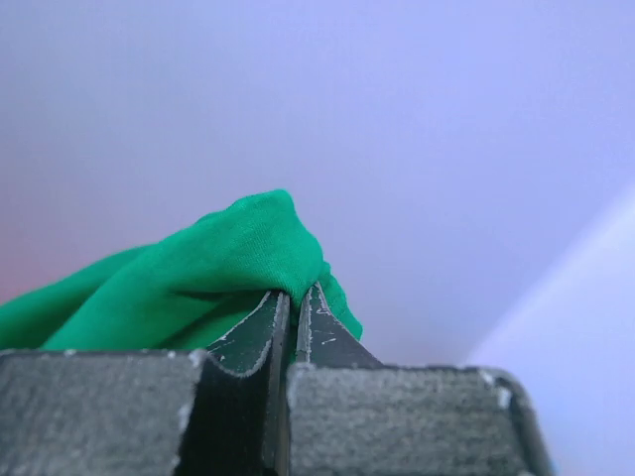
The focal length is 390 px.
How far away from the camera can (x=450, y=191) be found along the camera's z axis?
691 millimetres

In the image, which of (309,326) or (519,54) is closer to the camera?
(309,326)

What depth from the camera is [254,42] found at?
1.495 feet

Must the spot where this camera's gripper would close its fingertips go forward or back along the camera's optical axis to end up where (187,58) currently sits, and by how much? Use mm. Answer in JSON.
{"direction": "forward", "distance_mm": 300}

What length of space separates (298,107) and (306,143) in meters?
0.054

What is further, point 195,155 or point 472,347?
point 472,347

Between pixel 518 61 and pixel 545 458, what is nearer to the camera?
pixel 545 458

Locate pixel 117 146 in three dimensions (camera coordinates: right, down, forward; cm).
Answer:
(-25.5, -12.1, 49.5)

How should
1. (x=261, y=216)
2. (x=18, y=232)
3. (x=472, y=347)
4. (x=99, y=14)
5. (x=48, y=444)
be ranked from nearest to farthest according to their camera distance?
(x=48, y=444) < (x=261, y=216) < (x=99, y=14) < (x=18, y=232) < (x=472, y=347)

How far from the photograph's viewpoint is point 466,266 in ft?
2.738

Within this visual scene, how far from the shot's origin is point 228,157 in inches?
21.30

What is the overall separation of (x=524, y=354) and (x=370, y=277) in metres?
0.462

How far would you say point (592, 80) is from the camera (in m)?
0.618

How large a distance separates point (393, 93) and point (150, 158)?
34.3 centimetres

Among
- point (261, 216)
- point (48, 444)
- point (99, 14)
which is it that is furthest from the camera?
point (99, 14)

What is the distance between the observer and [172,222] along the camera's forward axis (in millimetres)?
583

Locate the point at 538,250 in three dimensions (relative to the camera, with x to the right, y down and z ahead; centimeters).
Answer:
(50.0, 2.2, 86.7)

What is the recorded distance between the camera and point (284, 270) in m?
0.128

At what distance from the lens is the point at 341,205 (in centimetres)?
64.7

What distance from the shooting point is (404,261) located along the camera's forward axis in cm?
77.3

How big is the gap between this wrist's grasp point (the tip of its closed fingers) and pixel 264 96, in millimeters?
409

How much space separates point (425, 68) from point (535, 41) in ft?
0.556

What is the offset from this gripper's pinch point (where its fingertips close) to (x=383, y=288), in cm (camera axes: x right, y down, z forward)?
(14.6, 8.1, 65.8)

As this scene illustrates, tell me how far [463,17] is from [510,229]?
45.5 centimetres

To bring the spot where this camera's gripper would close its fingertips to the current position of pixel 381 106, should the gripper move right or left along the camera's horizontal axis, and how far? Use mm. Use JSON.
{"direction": "right", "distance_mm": 99}

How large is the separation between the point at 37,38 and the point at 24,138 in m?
0.121

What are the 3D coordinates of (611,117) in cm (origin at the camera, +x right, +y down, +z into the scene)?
(52.3, -21.8, 67.9)
